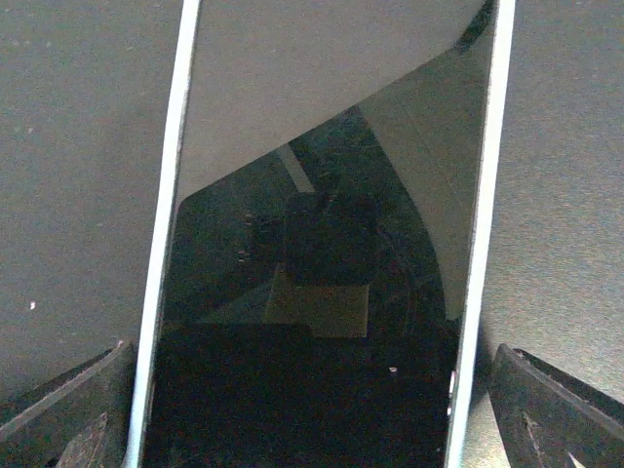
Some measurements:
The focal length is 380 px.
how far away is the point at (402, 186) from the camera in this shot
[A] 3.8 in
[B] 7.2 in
A
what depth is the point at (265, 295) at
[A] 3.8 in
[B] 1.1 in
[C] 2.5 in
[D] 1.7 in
A
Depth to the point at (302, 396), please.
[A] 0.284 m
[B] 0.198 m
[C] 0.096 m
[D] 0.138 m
C
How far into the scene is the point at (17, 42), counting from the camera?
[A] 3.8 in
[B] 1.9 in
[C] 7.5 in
A
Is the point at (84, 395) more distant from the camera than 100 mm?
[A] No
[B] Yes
A
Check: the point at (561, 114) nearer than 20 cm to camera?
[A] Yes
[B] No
A
